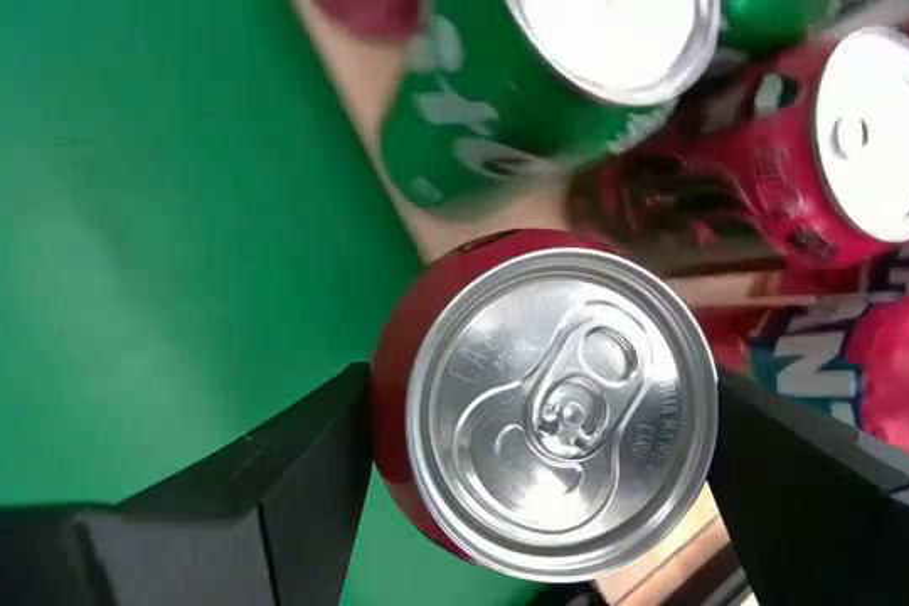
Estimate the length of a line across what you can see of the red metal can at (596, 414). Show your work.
True size ≈ 5.2 cm
Opposite edges: (406, 414), (716, 414)
Size in the image = 716 - 406 = 310 px
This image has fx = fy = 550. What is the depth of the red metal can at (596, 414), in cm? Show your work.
Depth = focal length · true size / size in the image = 550 · 5.2 / 310 = 9.2 cm
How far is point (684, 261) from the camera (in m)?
0.19
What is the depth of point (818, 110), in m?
0.13
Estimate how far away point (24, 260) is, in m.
0.21
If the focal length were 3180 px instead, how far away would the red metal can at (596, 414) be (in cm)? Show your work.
Depth = focal length · true size / size in the image = 3180 · 5.2 / 310 = 53.3 cm
